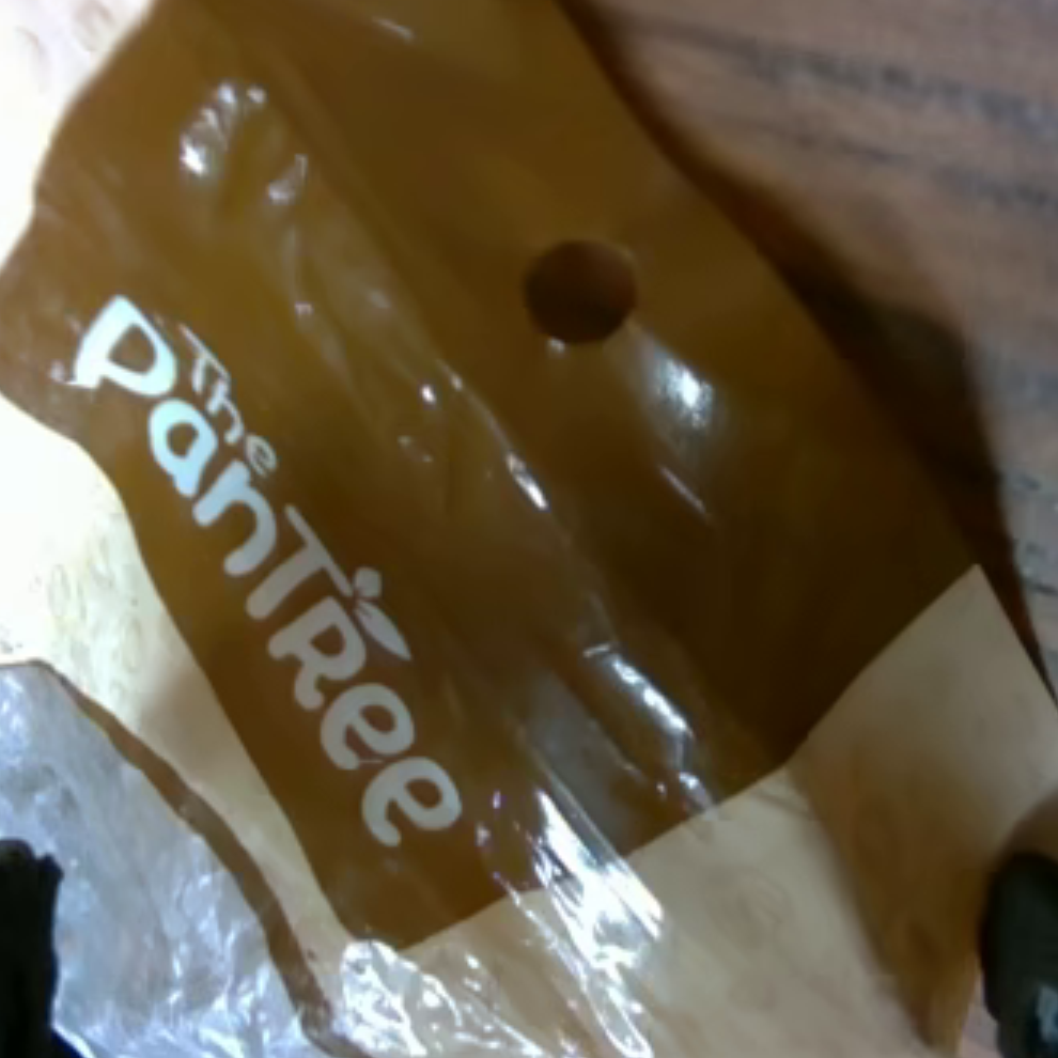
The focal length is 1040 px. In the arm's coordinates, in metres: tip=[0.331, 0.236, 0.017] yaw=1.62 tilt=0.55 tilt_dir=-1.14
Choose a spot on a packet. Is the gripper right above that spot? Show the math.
Packet: at (335, 428)
Going straight down, the gripper lands at: (540, 903)
Offset right in the picture ≈ -0.019 m
Offset up in the picture ≈ 0.044 m
Picture right, in the arm's axes = (cos(yaw), sin(yaw)) = (cos(1.62), sin(1.62)) = (-0.049, 0.999)
Picture up, in the arm's axes = (-sin(yaw), cos(yaw)) = (-0.999, -0.049)
Move = offset right × picture right + offset up × picture up = -0.019 × (-0.049, 0.999) + 0.044 × (-0.999, -0.049) = (-0.043, -0.021) m
Goal = tip + move = (0.331, 0.236) + (-0.043, -0.021) = (0.288, 0.215) m
Distance to move = √((-0.043)² + (-0.021)²) = 0.048 m
Lined up (within 0.02 m)? 0.048 ≥ 0.02, so no
